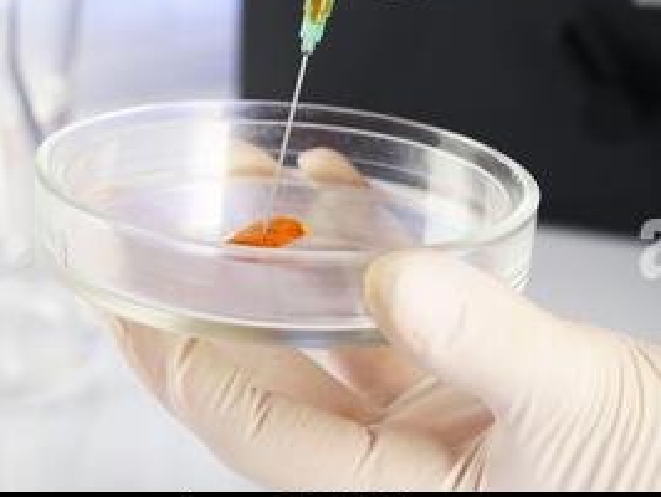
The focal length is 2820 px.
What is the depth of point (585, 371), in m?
0.50
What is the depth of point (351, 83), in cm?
78.3
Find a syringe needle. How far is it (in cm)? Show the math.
Location: (287, 140)
Edge pixels: (267, 227), (304, 55)
Span in pixels = √((304 − 267)² + (227 − 55)²) = 176 px
Actual span ≈ 3.4 cm
Distance from the camera = focal length × actual span ÷ span in pixels = 2820 × 3.4 ÷ 176 = 54.5 cm
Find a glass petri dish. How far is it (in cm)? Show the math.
Location: (222, 182)
Edge pixels: (38, 217), (535, 212)
Span in pixels = √((535 − 38)² + (217 − 212)²) = 497 px
Actual span ≈ 9.4 cm
Distance from the camera = focal length × actual span ÷ span in pixels = 2820 × 9.4 ÷ 497 = 53.3 cm
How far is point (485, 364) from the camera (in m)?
0.49
